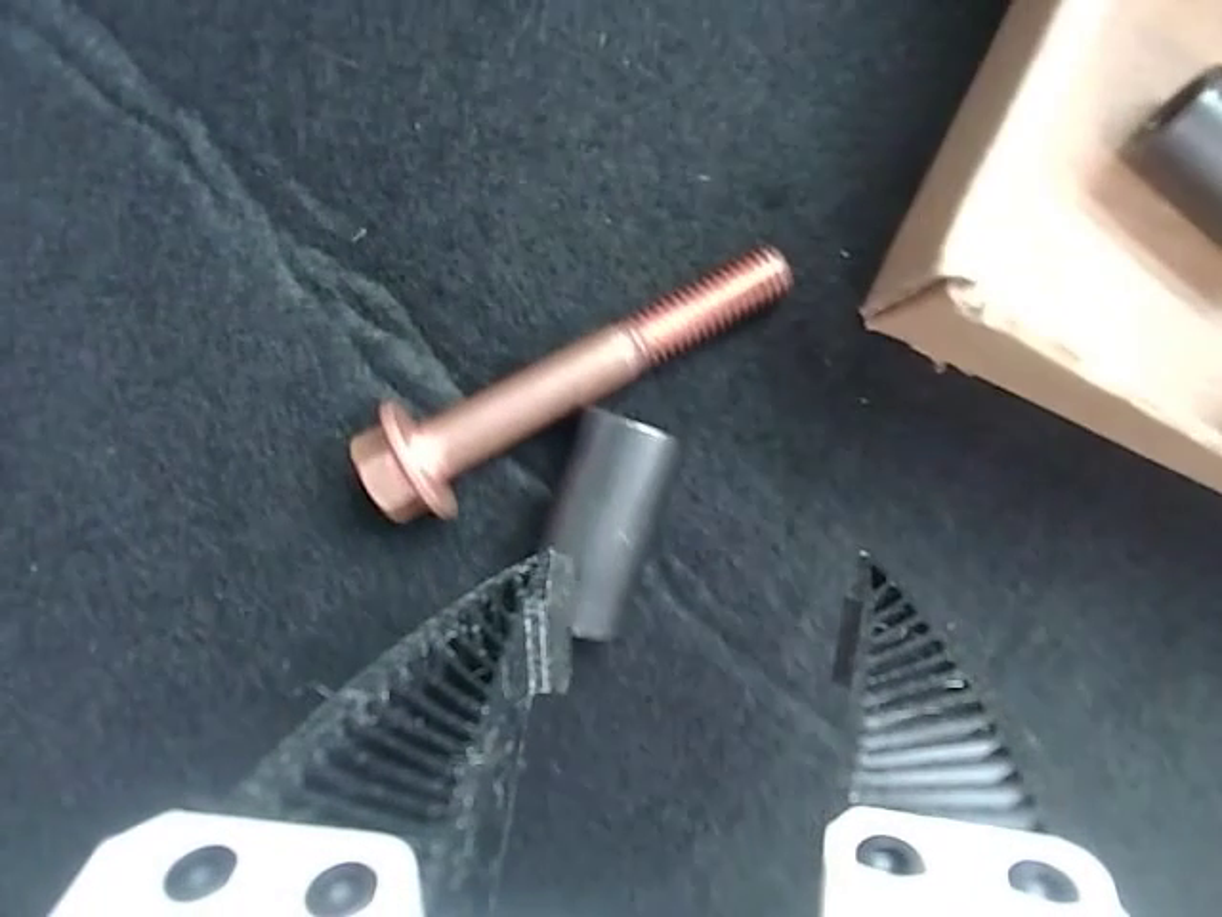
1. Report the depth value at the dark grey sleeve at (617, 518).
Depth: 5.1in.
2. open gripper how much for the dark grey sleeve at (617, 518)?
I'd say 0.6in.
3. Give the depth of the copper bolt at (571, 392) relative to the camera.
Approximately 5.4in.
